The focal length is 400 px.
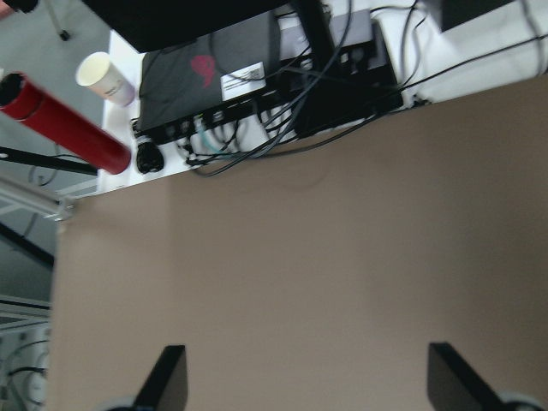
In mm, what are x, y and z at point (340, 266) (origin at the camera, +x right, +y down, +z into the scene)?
(83, 75, 503)

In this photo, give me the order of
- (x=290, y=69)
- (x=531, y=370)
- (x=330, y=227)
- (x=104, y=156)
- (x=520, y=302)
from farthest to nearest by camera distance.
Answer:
(x=104, y=156)
(x=290, y=69)
(x=330, y=227)
(x=520, y=302)
(x=531, y=370)

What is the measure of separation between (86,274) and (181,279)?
0.182 meters

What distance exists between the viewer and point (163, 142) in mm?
739

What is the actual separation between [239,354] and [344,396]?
143 millimetres

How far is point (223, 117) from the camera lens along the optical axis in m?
0.668

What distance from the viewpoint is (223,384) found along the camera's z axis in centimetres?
50.3

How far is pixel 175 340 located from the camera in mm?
557

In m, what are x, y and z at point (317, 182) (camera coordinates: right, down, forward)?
(0.060, -0.034, 0.563)

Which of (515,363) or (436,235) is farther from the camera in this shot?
(436,235)

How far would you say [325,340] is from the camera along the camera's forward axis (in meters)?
0.476

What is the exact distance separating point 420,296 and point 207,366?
28.5 centimetres

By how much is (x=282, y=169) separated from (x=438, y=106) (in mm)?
240

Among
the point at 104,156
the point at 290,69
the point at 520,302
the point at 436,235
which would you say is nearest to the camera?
the point at 520,302

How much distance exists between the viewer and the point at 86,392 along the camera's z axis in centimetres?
56.8

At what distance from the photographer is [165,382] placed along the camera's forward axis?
124 mm

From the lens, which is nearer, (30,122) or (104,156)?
(30,122)

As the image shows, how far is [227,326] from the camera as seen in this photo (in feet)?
1.756

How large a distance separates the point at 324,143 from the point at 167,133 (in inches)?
11.50

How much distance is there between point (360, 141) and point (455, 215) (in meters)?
0.169

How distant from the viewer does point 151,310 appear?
0.591 m

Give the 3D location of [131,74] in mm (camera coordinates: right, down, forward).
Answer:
(-304, -283, 846)

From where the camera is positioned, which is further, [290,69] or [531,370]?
[290,69]
